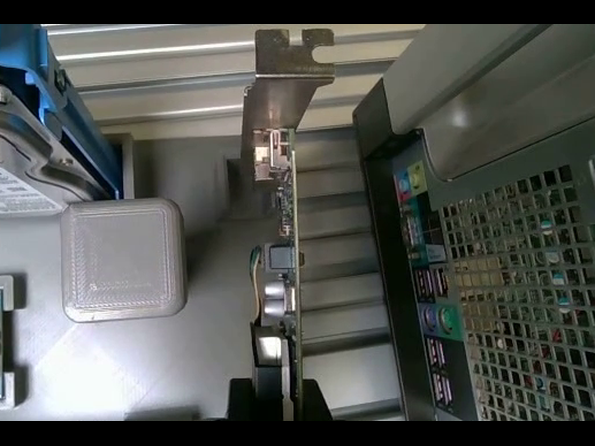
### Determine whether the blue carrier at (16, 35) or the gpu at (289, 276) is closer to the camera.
The blue carrier

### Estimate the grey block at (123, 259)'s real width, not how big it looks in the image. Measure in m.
0.029 m

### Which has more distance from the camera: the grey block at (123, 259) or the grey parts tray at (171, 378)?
The grey parts tray

